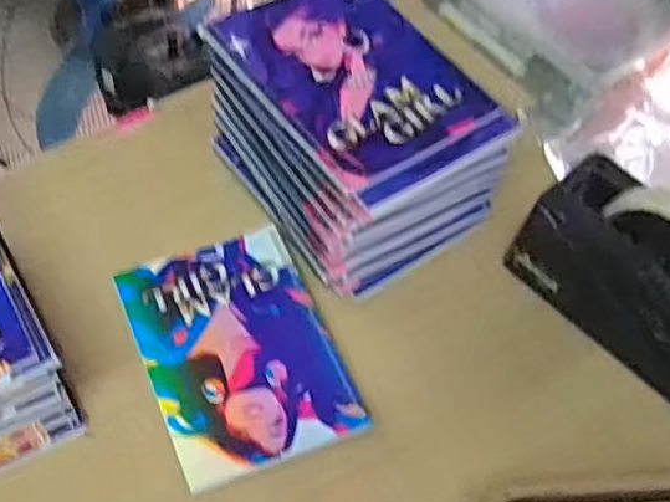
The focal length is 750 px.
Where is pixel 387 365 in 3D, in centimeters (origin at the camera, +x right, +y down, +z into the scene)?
(4.0, 9.2, 60.2)

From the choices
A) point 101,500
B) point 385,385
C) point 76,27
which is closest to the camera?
point 101,500

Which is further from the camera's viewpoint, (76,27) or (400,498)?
(76,27)

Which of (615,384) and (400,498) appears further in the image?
(615,384)

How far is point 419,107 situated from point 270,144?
11.8 centimetres

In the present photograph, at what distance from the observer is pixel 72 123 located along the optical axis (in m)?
1.047

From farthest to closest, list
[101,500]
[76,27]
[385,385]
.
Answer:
[76,27], [385,385], [101,500]

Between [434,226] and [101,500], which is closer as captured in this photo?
[101,500]

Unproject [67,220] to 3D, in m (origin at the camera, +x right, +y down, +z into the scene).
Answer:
(-0.236, -0.027, 0.652)

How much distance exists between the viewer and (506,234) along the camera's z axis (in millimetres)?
723

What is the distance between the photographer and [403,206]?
0.598m

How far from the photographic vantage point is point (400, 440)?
0.561m

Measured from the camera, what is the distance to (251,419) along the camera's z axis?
1.843ft

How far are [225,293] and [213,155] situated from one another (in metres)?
0.151

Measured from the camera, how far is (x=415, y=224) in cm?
62.6

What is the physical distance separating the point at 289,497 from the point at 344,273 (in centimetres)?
18.6

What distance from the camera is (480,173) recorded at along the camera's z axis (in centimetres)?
63.9

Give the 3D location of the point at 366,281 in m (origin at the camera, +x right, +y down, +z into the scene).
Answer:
(0.024, 0.027, 0.641)

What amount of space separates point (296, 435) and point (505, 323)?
0.202m

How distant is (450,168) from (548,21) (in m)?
0.272

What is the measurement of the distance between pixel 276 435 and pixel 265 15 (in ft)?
1.124

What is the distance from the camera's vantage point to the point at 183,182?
27.09 inches

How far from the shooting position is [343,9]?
668mm
